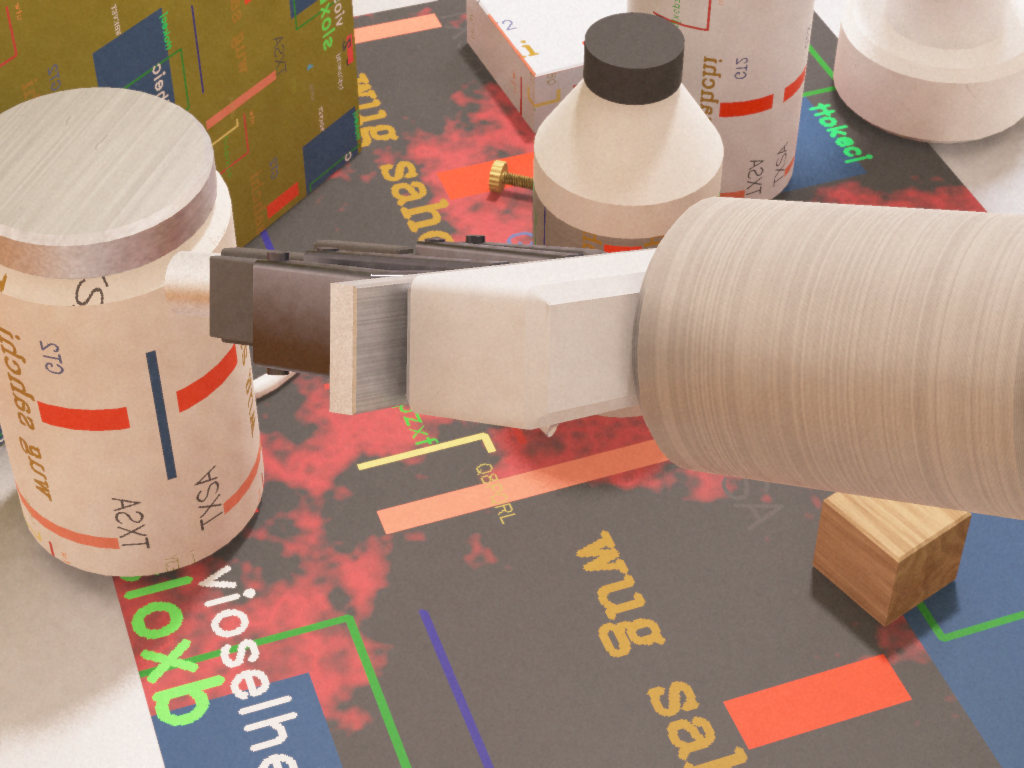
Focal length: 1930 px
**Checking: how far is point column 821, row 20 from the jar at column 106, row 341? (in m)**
0.408 metres

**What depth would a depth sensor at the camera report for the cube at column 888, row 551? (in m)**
0.560 metres

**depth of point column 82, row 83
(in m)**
0.595 metres

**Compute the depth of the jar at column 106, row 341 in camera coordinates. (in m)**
0.519 metres

